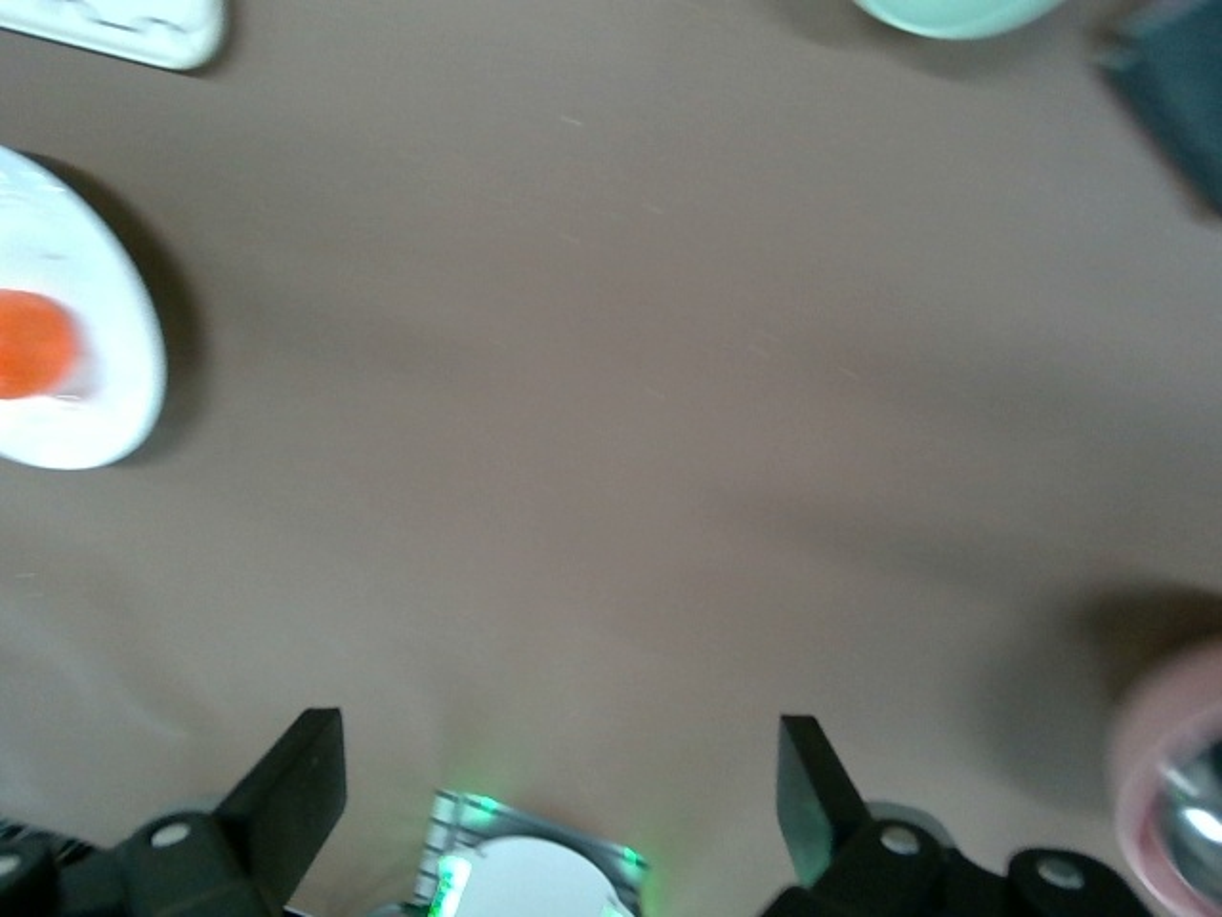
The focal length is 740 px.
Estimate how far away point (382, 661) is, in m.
0.601
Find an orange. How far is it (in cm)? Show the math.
Location: (37, 344)
Opposite edges: (42, 297), (42, 394)
Apparent size = 394 − 297 = 97 px
True size ≈ 6.6 cm
Distance from the camera = focal length × true size / apparent size = 740 × 6.6 / 97 = 50.4 cm
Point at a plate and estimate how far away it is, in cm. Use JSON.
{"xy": [84, 411], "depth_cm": 53.4}
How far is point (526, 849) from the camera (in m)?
0.641
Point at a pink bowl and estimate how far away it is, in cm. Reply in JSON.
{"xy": [1171, 757], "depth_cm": 41.6}
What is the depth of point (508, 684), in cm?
58.7
